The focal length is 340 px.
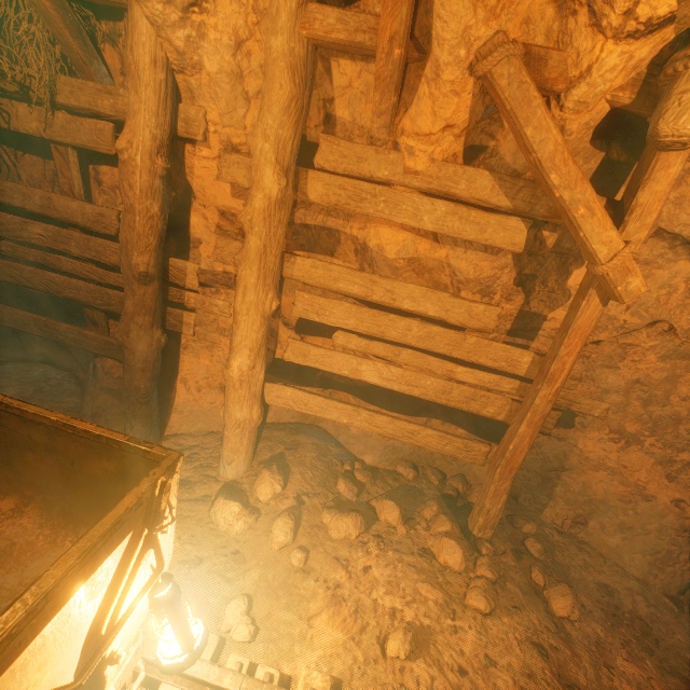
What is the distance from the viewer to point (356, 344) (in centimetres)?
331

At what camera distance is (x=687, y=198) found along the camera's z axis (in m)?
2.76

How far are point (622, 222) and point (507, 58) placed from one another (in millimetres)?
1330

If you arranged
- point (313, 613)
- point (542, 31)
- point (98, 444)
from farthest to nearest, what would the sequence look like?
point (313, 613) → point (542, 31) → point (98, 444)

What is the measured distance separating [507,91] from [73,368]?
561 centimetres

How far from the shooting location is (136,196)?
113 inches

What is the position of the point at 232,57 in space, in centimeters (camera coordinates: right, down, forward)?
(-88, -224, 269)

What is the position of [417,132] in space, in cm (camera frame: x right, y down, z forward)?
(54, -158, 257)

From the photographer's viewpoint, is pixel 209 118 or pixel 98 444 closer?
pixel 98 444

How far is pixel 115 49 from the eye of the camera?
3055 millimetres

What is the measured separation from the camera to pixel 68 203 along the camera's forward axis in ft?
10.8

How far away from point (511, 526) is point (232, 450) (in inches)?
125

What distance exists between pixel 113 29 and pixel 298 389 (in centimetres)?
358

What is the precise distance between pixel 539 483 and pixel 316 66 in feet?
15.2

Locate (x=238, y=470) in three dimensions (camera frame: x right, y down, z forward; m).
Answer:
(-1.13, 1.33, 3.66)

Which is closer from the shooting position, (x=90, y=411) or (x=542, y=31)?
(x=542, y=31)

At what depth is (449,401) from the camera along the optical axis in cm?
332

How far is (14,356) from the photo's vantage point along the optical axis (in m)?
4.65

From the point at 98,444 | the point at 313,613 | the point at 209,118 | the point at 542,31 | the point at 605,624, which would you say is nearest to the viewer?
the point at 98,444

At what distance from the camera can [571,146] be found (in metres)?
2.49

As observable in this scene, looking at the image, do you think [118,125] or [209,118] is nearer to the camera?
[209,118]

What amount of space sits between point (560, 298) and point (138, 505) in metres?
3.64

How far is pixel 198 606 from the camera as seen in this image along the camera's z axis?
2.54 meters
